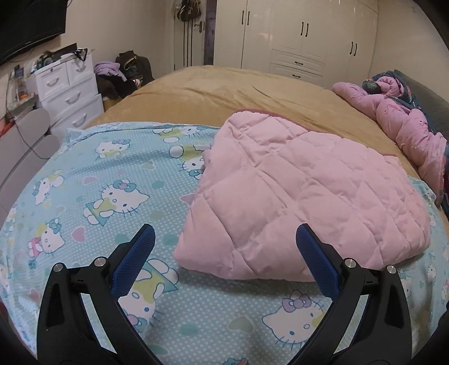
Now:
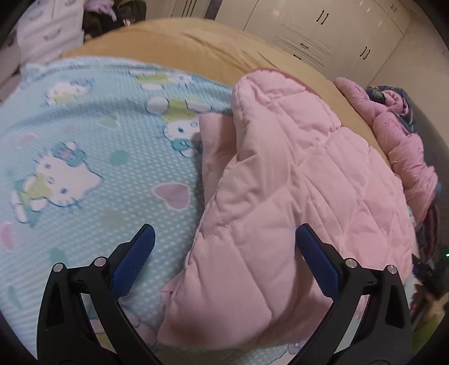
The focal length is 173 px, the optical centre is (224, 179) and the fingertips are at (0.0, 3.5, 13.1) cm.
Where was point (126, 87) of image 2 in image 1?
[154, 142]
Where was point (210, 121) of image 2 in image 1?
[207, 155]
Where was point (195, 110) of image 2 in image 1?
[200, 150]
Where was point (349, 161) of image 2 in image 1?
[300, 154]
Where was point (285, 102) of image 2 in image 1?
[250, 131]
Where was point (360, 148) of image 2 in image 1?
[319, 143]
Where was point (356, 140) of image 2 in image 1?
[316, 138]
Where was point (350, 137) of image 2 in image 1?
[309, 137]
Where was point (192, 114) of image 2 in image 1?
[199, 153]
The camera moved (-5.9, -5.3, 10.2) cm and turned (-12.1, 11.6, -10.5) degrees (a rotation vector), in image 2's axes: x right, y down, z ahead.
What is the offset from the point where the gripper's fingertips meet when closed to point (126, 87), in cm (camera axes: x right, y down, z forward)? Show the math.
Match in image 1: (154, 142)
Lens distortion: too large to triangulate
Depth ~ 20.1 cm
Right of the camera ~ -14.5 cm
Down from the camera ~ -13.6 cm
Offset = (right, down, depth) - fingertips = (-14.5, -13.6, 20.1) - (0.0, 3.5, 13.1) = (-14.5, -17.1, 7.0) cm
Between the fingers? no
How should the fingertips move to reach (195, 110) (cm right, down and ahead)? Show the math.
Match in image 1: (200, 150)
Lens distortion: too large to triangulate
Depth ~ 21.0 cm
Right of the camera ~ -3.8 cm
Down from the camera ~ -9.0 cm
Offset = (right, down, depth) - fingertips = (-3.8, -9.0, 21.0) - (0.0, 3.5, 13.1) = (-3.8, -12.5, 7.9) cm
Between the fingers? no
